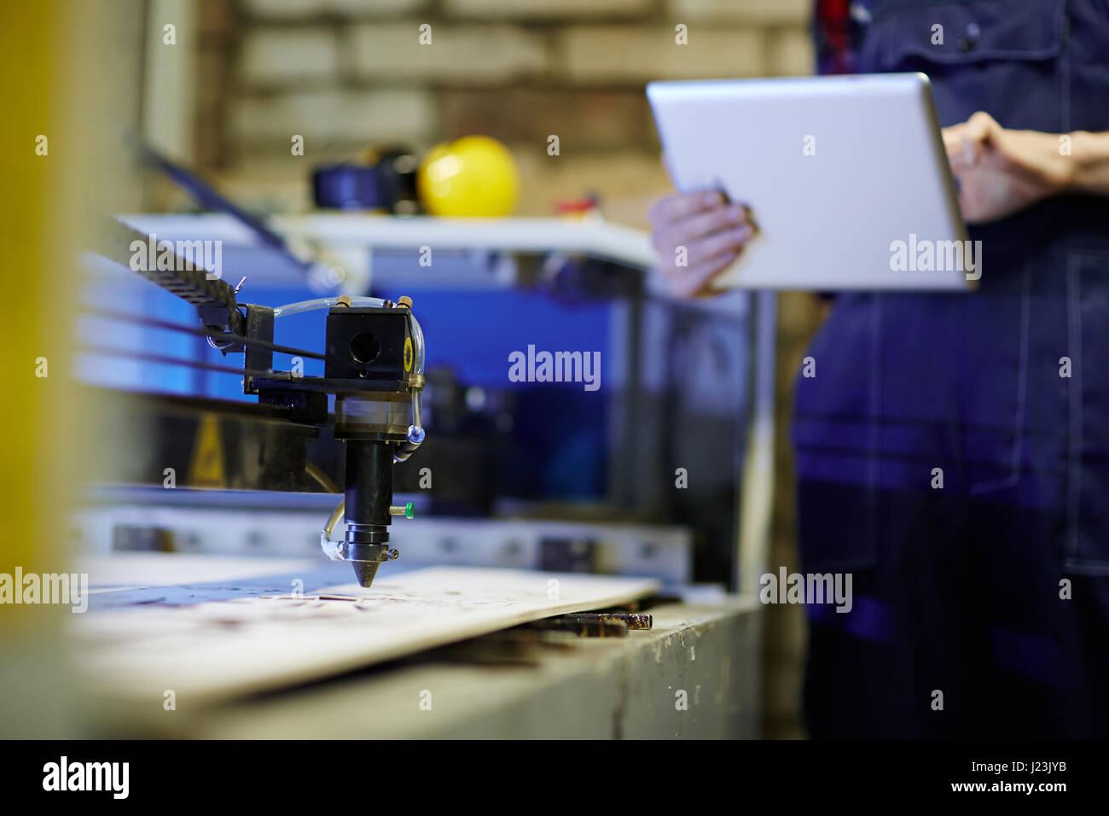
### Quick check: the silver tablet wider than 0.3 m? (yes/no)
no

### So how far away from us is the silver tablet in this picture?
1.22 m

